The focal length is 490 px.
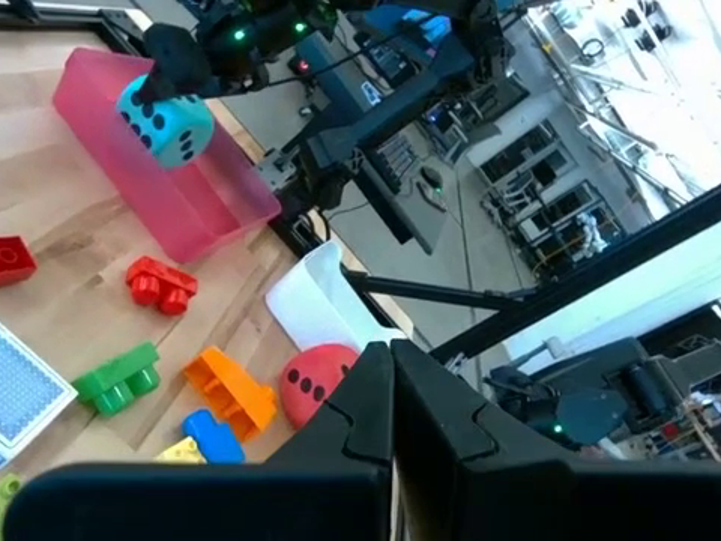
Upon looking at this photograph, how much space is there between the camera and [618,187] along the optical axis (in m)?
4.751

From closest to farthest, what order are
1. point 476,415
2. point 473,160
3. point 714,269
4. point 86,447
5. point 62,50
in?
point 476,415, point 86,447, point 62,50, point 714,269, point 473,160

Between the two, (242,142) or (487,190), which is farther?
(487,190)

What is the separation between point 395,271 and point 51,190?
111.53 inches

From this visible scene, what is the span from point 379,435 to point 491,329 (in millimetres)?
758

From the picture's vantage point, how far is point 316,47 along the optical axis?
1.115 meters

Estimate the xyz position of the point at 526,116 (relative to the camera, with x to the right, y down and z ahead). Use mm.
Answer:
(1664, -1546, 4944)

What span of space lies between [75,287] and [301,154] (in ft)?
1.325

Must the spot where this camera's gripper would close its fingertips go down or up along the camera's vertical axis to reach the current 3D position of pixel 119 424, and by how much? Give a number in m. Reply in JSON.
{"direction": "down", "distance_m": 0.104}

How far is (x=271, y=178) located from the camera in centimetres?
83.1

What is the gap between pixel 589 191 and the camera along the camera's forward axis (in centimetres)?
485.1

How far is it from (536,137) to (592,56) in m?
0.849

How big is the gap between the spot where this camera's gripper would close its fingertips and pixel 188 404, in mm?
393

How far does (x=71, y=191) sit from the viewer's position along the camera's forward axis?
0.478m

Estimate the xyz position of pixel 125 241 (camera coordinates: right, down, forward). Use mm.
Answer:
(-245, -30, 498)

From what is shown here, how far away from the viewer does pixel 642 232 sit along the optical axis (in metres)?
0.691

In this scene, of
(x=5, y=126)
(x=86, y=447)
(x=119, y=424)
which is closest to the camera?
(x=86, y=447)

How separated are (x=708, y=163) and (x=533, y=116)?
1565 millimetres

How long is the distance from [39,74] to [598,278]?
769mm

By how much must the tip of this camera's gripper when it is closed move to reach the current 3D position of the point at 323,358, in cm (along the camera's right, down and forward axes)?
(-4.8, 7.8, 43.3)

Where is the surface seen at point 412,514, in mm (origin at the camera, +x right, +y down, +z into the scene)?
(9, 42, 84)

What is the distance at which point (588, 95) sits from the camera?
15.436ft

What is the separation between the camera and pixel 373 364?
0.301 feet

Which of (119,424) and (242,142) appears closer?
(119,424)

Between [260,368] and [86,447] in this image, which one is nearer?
[86,447]

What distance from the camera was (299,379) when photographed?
1.788ft

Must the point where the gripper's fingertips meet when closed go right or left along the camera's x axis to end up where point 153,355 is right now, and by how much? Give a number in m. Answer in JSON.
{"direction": "left", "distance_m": 0.183}
